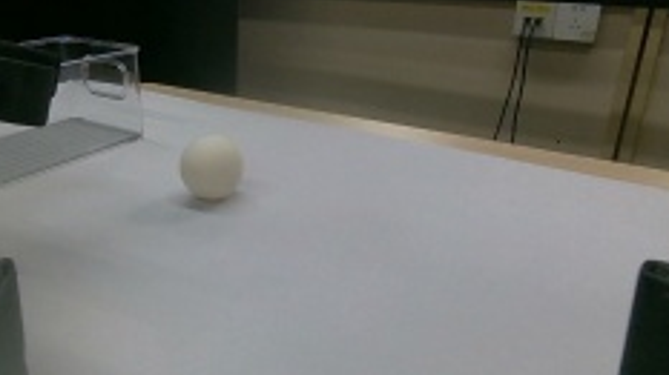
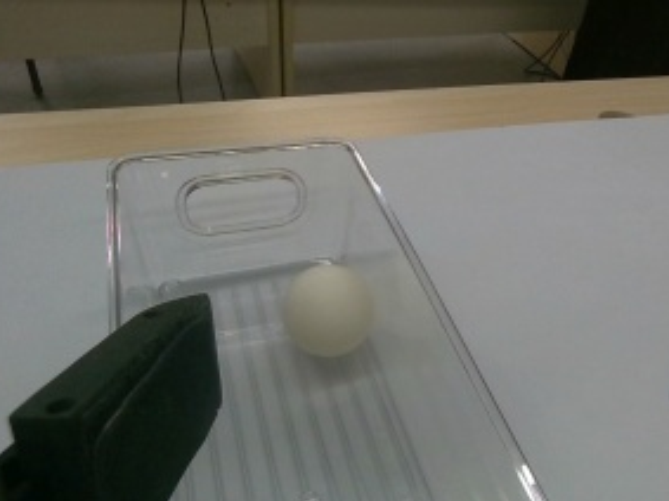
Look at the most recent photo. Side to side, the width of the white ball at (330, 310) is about 4 centimeters.
